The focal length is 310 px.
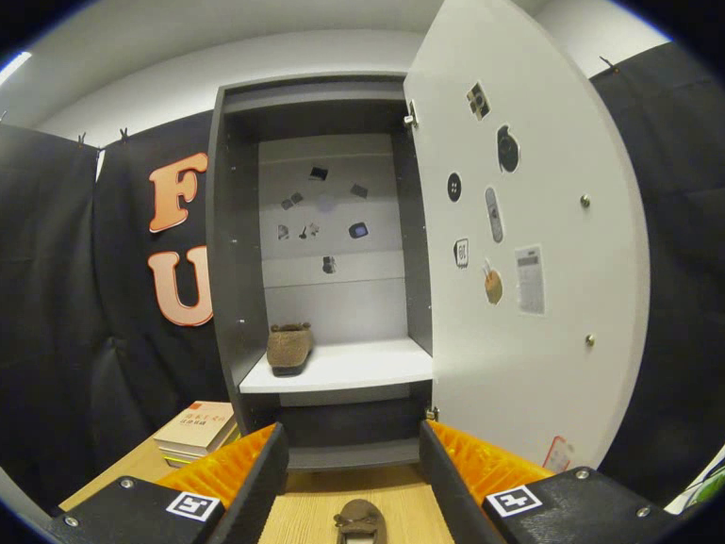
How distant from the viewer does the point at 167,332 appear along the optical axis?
83.7 cm

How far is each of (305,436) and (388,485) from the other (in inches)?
8.10

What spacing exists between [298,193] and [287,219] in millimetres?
78

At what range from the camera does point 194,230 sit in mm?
859

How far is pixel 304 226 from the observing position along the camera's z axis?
28.26 inches

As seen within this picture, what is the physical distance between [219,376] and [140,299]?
0.408 metres

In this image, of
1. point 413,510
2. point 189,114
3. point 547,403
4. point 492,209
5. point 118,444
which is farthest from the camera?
point 189,114

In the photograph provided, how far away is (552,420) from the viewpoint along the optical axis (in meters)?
0.186

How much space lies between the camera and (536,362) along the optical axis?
219 millimetres

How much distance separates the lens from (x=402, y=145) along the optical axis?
631 mm

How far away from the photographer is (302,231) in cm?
71.7

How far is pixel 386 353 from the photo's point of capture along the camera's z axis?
596mm

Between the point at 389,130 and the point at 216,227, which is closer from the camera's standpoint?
the point at 216,227

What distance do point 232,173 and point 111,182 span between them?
2.857 ft

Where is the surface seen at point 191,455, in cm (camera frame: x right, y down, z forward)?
(-37.7, 45.7, 48.6)

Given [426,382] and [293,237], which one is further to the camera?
[293,237]

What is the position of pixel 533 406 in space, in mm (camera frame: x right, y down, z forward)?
(152, 131, 216)

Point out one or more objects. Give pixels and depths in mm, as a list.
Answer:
- open door [539, 231]: 215 mm
- cabinet shelf [352, 368]: 514 mm
